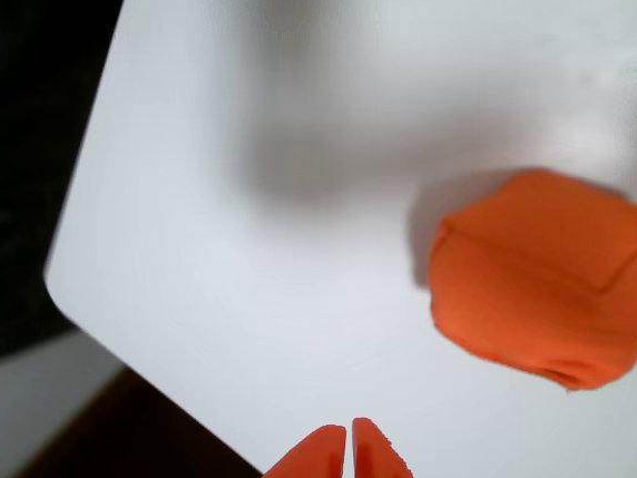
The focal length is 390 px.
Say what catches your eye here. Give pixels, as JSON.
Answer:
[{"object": "fresh bag", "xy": [550, 279]}]

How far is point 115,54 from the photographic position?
0.713 ft

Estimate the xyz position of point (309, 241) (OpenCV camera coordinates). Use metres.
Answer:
(-0.005, 0.001, 0.224)

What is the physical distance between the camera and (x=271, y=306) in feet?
0.826

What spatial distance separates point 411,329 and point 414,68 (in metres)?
0.138

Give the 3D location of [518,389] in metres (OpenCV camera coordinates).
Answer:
(0.109, 0.082, 0.210)

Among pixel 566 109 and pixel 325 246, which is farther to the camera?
pixel 325 246

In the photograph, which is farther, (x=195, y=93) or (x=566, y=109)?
(x=195, y=93)

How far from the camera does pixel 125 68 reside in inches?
8.60

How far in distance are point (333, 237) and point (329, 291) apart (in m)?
0.035

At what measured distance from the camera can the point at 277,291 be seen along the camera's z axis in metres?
0.245

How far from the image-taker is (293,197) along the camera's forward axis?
0.218 m

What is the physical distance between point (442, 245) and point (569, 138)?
0.066 meters

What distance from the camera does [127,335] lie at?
303 mm

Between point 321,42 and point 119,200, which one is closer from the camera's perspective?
point 321,42

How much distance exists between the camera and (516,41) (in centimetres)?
14.9

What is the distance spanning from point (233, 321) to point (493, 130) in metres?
0.197

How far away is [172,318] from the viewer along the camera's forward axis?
28.2 cm
